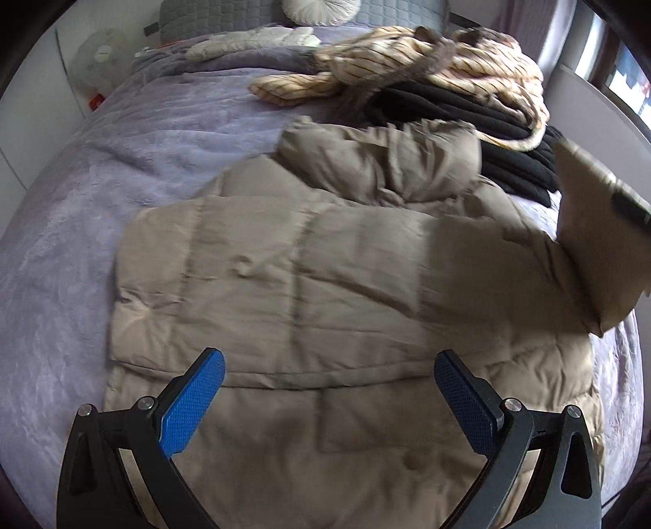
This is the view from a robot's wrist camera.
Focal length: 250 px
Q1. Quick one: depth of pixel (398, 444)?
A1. ~0.147 metres

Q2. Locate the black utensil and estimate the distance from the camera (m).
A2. I don't see the black utensil anywhere in the frame.

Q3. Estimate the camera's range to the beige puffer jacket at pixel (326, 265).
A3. ~0.185 metres

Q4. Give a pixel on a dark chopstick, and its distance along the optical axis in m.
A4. There isn't a dark chopstick in this view.

